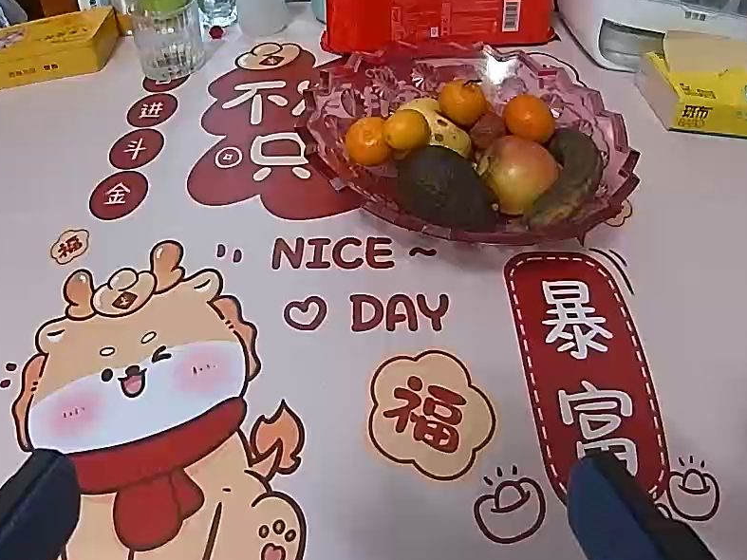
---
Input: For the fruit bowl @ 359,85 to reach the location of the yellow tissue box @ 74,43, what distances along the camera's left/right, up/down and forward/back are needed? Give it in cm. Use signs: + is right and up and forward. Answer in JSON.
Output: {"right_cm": -33.4, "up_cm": 11.7, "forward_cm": 12.0}
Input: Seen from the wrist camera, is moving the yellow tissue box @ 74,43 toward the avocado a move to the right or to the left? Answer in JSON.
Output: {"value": "right"}
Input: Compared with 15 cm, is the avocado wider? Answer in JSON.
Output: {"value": false}
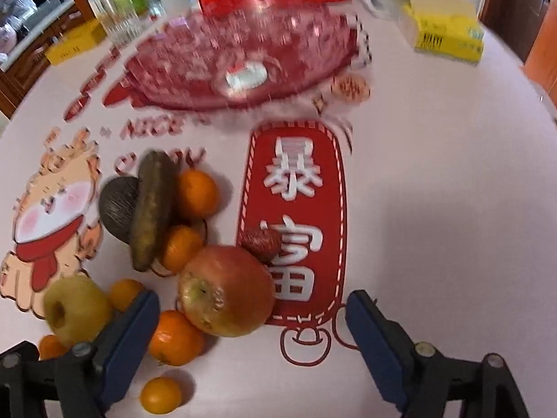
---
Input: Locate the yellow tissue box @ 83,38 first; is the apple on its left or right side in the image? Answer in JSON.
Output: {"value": "right"}
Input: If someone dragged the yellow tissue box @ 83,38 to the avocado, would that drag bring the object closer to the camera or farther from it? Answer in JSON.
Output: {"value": "closer"}
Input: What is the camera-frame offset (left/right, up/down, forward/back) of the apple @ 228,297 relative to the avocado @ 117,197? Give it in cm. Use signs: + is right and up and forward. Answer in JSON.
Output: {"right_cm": 10.1, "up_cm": -6.8, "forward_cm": -4.9}
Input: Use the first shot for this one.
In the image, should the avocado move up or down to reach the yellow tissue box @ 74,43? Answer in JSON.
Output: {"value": "up"}
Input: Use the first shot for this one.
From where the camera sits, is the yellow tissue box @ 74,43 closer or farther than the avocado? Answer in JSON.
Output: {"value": "farther"}
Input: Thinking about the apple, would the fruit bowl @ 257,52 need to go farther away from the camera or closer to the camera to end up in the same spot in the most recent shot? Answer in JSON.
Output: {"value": "closer"}
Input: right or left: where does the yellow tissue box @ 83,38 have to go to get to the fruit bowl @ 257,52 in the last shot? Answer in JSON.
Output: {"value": "right"}
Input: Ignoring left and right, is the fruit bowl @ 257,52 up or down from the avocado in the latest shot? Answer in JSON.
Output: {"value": "up"}
